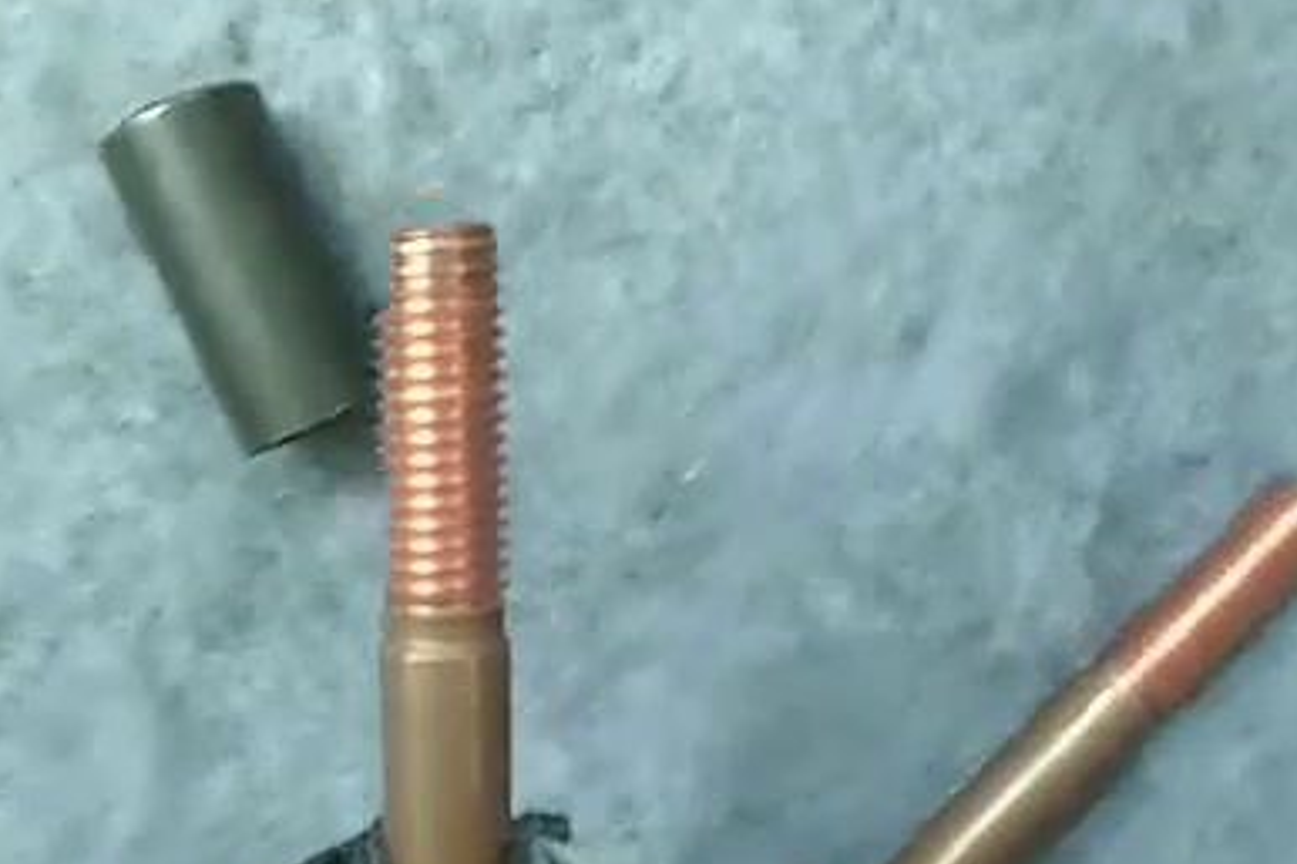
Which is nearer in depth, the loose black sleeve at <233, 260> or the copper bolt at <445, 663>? the copper bolt
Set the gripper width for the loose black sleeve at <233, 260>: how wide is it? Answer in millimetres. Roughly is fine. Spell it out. sixteen millimetres
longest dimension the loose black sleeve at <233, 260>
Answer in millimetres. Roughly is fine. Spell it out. thirty-four millimetres
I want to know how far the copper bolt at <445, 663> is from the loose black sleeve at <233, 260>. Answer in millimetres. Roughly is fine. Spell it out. fifty-eight millimetres
